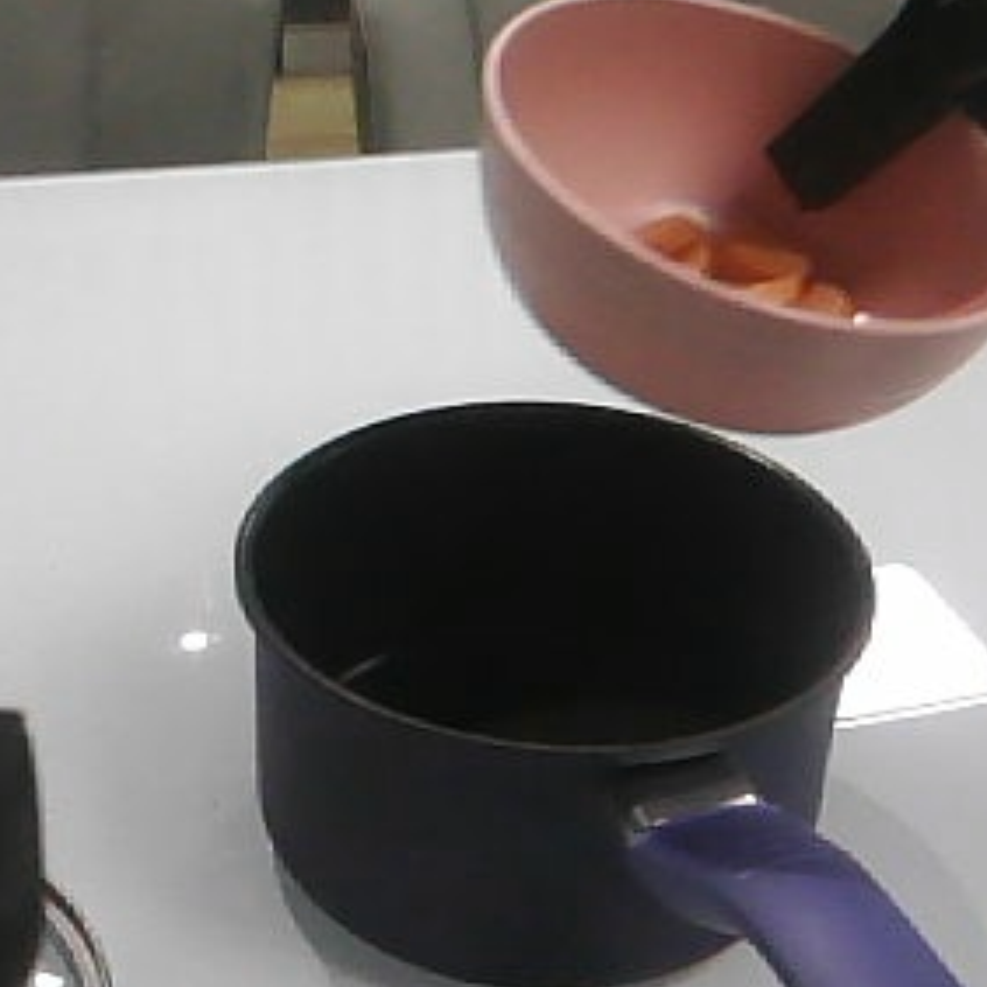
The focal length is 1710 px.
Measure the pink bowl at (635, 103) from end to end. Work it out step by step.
True size ≈ 12.6 cm
Edges: (485, 70), (966, 356)
Size in pixels = √((966 − 485)² + (356 − 70)²) = 560 px
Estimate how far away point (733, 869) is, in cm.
34.9
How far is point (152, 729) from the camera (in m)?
0.518
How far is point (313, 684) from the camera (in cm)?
40.4
